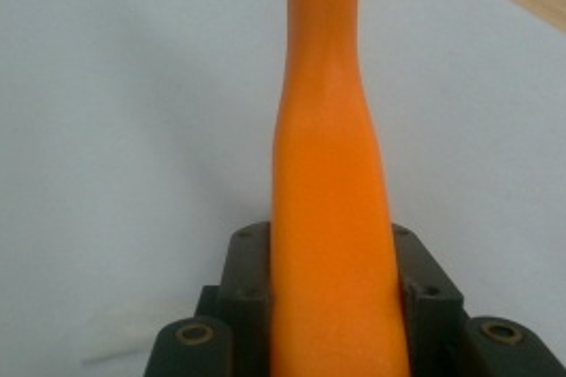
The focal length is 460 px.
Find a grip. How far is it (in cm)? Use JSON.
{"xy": [333, 331], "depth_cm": 7.8}
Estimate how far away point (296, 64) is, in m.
0.107
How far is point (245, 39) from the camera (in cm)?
19.4
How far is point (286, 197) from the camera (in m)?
0.092
